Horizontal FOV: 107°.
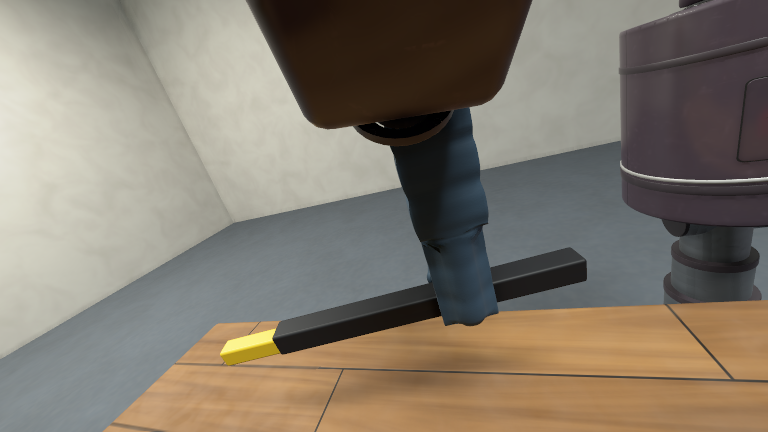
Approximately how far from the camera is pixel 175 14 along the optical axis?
13.519 ft

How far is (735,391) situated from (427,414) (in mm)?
256

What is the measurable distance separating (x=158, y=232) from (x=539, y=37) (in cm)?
563.4

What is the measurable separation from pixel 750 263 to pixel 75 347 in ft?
13.44

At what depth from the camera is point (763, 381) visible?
233 mm

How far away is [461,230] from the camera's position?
0.15 m

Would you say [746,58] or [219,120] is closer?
[746,58]

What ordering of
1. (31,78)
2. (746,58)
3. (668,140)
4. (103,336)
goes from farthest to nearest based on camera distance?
(31,78)
(103,336)
(668,140)
(746,58)

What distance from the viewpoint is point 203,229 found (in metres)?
4.90

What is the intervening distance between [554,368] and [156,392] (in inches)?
21.94

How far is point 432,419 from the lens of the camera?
28.2 cm

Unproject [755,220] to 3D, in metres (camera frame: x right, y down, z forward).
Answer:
(0.580, 0.007, 0.445)

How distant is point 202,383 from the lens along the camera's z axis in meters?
0.43

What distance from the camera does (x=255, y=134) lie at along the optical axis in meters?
4.57

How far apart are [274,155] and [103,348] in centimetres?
313.5

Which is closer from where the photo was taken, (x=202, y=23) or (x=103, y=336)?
(x=103, y=336)

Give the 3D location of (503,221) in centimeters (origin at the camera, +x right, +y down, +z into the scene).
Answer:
(97.9, 4.5, 233.4)

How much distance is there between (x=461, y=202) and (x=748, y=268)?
0.78 m

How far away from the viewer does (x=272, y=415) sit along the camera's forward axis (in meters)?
0.34

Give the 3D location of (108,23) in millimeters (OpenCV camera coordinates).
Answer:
(-3954, -2762, 4089)

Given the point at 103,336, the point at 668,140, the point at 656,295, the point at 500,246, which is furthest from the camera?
the point at 103,336

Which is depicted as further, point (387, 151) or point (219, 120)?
point (219, 120)

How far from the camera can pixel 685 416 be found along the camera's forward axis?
0.23 meters
